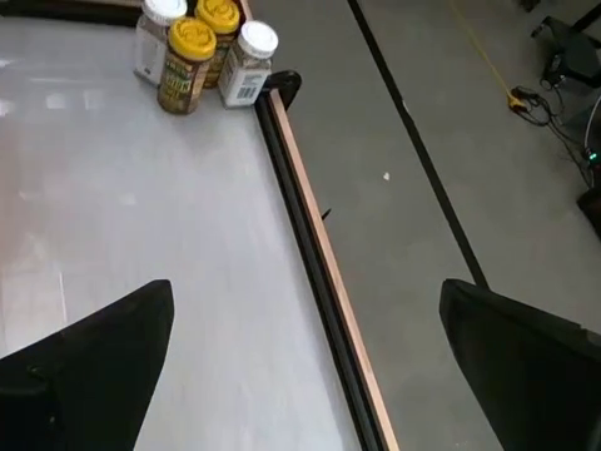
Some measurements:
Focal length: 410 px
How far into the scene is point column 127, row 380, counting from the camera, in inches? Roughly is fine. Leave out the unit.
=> 3
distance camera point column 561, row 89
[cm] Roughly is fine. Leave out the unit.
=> 290
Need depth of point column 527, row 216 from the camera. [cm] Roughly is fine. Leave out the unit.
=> 216
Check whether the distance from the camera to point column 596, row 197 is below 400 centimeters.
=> Yes.
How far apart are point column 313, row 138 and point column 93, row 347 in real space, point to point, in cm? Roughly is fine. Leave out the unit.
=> 173
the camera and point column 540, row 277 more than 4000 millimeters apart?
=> No.
